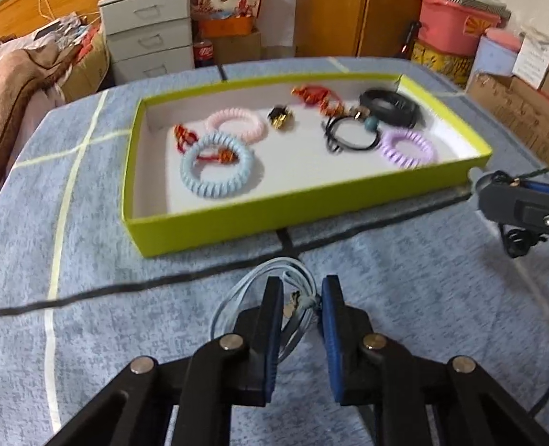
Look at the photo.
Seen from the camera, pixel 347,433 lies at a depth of one hundred six millimetres.
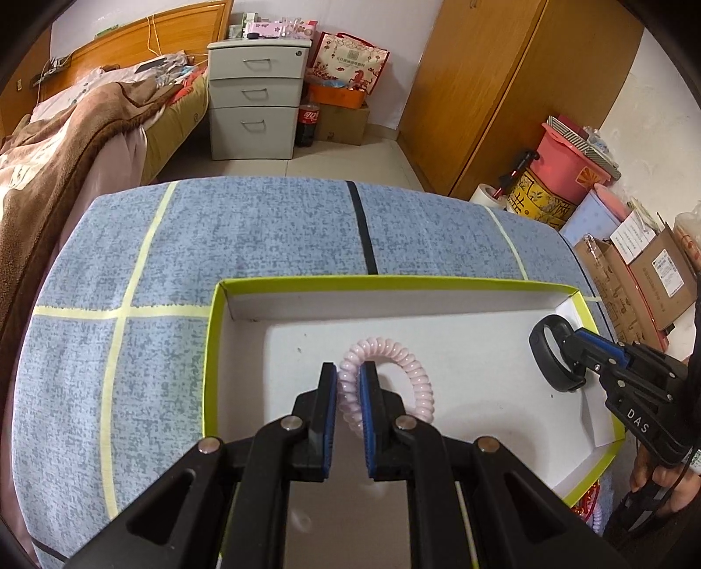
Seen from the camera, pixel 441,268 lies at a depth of one hundred eighty-eight millimetres.
